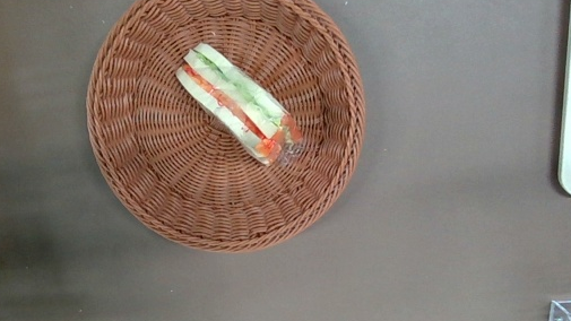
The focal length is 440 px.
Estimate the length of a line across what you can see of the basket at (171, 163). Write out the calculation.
True span ≈ 28.9 cm
Edge pixels: (87, 111), (363, 111)
Span in the image = 363 - 87 = 276 px
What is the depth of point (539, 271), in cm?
55.3
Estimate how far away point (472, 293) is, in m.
0.568
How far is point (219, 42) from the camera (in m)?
0.472
